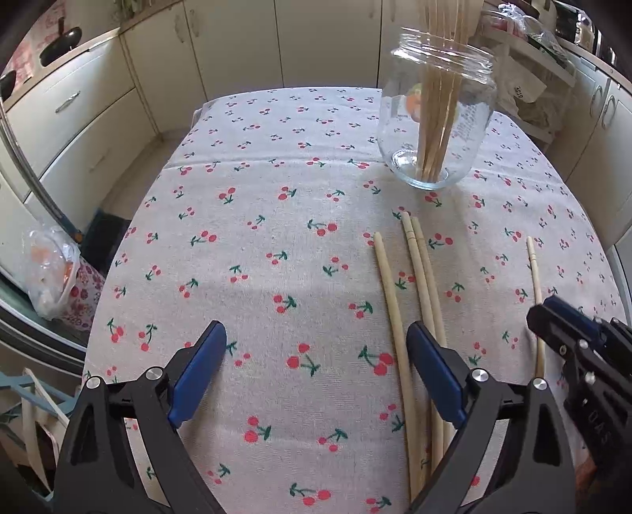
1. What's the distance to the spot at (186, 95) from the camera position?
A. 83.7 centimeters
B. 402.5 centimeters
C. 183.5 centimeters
A.
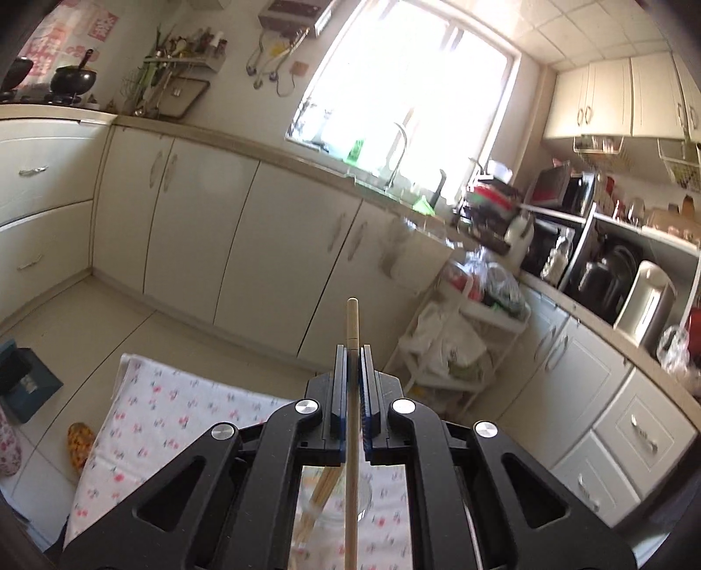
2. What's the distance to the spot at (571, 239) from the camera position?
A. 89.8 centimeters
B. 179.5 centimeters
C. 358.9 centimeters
A.
